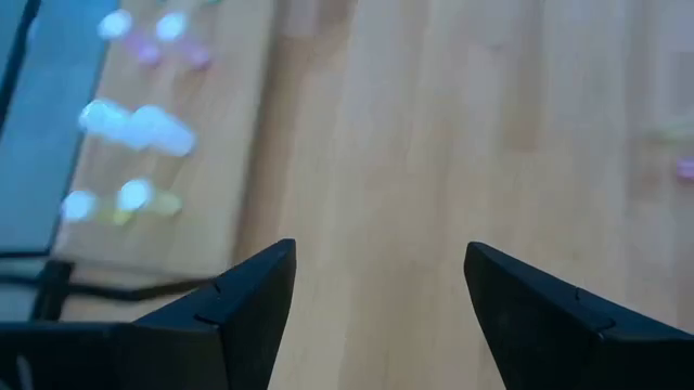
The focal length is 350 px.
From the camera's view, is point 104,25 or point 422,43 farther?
point 422,43

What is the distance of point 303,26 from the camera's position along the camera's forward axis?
0.45 metres

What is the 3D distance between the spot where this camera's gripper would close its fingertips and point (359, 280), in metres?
0.29

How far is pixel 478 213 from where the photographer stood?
1.275 feet

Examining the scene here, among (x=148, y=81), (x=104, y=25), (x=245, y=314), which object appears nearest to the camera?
(x=245, y=314)

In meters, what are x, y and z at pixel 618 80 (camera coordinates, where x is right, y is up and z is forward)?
(0.310, 0.136, 0.400)

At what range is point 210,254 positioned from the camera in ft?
1.19

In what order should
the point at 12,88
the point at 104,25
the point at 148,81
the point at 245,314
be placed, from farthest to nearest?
the point at 12,88 > the point at 148,81 > the point at 104,25 > the point at 245,314

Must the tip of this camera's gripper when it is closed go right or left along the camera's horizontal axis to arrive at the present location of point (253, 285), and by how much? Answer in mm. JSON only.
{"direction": "left", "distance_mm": 31}

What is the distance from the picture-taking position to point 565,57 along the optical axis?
16.15 inches

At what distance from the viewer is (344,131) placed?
0.42 m

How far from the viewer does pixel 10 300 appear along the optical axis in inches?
16.00

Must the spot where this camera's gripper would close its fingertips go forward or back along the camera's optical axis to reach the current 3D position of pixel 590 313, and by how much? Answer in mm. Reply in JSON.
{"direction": "back", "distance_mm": 48}

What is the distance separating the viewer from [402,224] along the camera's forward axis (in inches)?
15.51

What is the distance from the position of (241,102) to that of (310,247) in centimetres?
17.9

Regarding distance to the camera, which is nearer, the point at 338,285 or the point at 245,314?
the point at 245,314

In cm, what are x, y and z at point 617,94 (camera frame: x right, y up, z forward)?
(30.7, 11.9, 39.8)

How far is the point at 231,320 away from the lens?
0.06 metres

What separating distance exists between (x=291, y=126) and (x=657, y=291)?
1.432 ft

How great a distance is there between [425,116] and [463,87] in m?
0.06

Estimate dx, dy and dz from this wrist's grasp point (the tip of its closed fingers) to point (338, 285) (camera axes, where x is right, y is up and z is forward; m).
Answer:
(-0.023, -0.078, 0.279)

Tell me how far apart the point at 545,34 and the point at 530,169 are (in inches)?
6.70

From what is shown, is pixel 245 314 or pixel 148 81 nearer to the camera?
pixel 245 314

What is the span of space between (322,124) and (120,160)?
9.02 inches

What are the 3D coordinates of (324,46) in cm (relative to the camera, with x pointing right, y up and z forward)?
(-3.2, 19.1, 44.0)

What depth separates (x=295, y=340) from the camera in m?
0.38

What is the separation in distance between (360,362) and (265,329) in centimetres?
33.0
